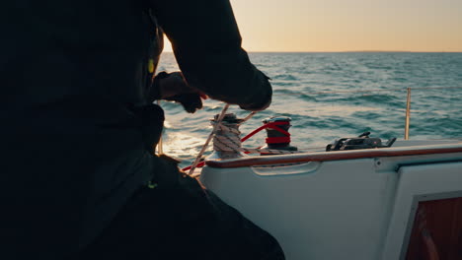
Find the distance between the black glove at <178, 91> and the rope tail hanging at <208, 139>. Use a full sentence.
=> The segment joining the black glove at <178, 91> and the rope tail hanging at <208, 139> has a length of 0.55 m.
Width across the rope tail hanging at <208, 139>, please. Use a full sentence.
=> For the rope tail hanging at <208, 139>, the width is 0.01 m.
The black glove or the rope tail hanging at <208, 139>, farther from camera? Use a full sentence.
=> Of the black glove and the rope tail hanging at <208, 139>, the more distant from the viewpoint is the rope tail hanging.
